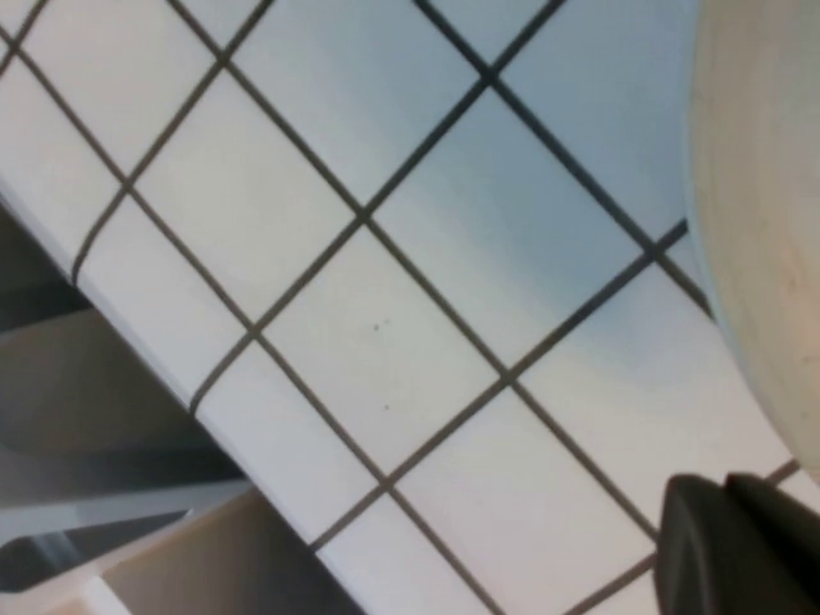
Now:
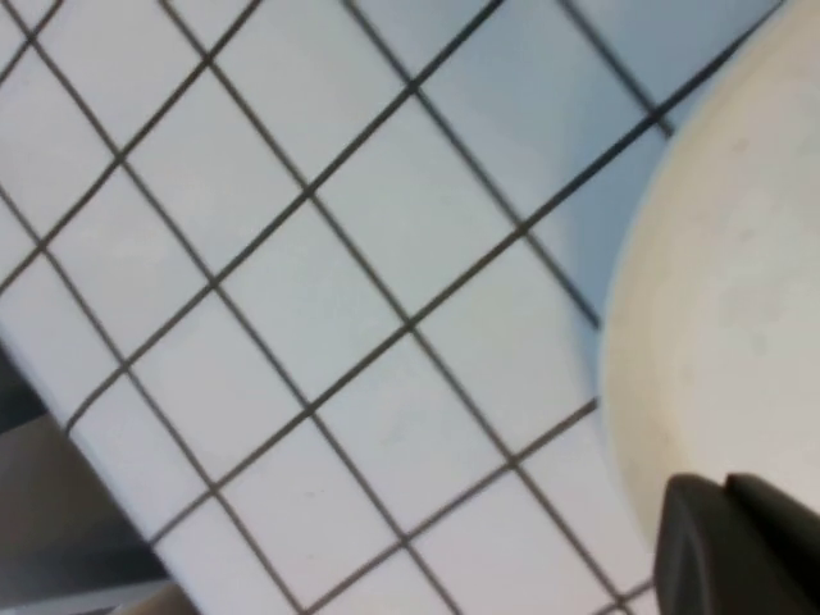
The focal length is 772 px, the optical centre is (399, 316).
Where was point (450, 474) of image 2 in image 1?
[561, 279]
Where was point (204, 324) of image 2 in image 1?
[220, 114]
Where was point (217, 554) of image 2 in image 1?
[264, 412]
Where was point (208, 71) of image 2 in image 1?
out of view
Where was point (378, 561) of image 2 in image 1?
[468, 404]
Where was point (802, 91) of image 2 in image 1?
out of view
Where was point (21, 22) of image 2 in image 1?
out of view
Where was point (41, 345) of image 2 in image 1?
[29, 170]
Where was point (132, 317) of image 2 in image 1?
[131, 117]
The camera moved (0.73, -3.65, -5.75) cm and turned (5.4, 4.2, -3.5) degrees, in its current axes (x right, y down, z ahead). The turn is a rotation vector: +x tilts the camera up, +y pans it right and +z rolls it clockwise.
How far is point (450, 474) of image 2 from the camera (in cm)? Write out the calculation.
In image 1: (561, 279)
Lens distortion: small
Corrected for the turn = (561, 279) rotated by (-5.4, -4.2, 3.5) degrees = (502, 360)
Shift in y = 360 - 474 = -114 px
Pixels from centre = 360 - 316 = 44 px
Depth = (focal length × move down - pixels from centre × move ahead) / shift = (772 × (-3.65) - 44 × (-5.75)) / (-114) = (-2817.8 - (-253)) / (-114) = -2564.8 / (-114) = 22.5 cm
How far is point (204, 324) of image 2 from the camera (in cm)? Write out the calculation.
In image 1: (220, 114)
Lens distortion: small
Corrected for the turn = (220, 114) rotated by (-5.4, -4.2, 3.5) degrees = (174, 175)
Shift in y = 175 - 324 = -149 px
Pixels from centre = 175 - 316 = -141 px
Depth = (focal length × move down - pixels from centre × move ahead) / shift = (772 × (-3.65) - (-141) × (-5.75)) / (-149) = (-2817.8 - 810.75) / (-149) = -3628.55 / (-149) = 24.4 cm
